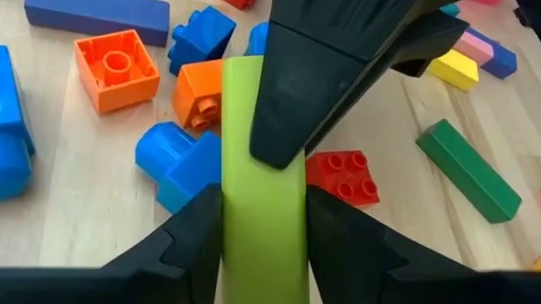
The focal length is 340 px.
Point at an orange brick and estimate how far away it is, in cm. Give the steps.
Location: (119, 75)
Endpoints: (107, 35), (128, 105)
Apparent size = √((128 - 107)² + (105 - 35)²) = 73 px
Physical size ≈ 3.6 cm
Distance = focal length · physical size / apparent size = 340 · 3.6 / 73 = 16.8 cm
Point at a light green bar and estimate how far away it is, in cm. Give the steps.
Location: (265, 278)
Endpoints: (223, 190), (305, 187)
Apparent size = √((305 - 223)² + (190 - 187)²) = 82 px
Physical size ≈ 2.3 cm
Distance = focal length · physical size / apparent size = 340 · 2.3 / 82 = 9.5 cm
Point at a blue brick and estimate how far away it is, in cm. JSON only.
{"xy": [73, 6], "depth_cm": 18.2}
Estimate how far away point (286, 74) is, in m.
0.092
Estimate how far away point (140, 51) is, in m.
0.175
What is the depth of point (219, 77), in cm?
17.1
